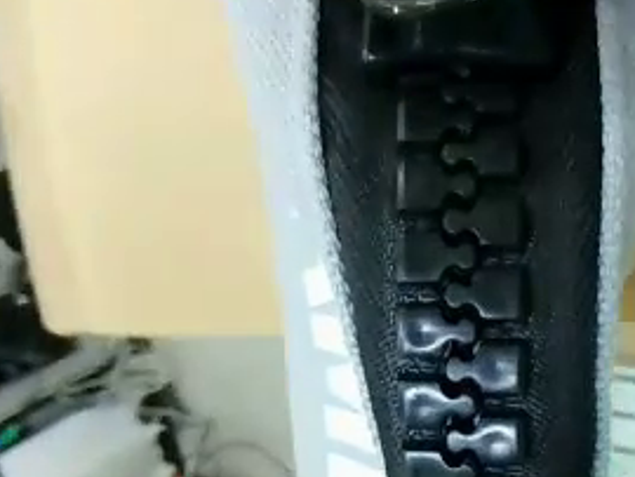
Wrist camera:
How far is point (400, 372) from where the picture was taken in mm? roughly 88 mm
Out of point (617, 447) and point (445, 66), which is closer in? point (445, 66)
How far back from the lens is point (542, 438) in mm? roughly 85 mm
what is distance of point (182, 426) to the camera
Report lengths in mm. roughly 2129 mm
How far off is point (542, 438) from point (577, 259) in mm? roughly 19 mm
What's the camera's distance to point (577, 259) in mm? roughly 85 mm
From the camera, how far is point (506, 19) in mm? roughly 84 mm
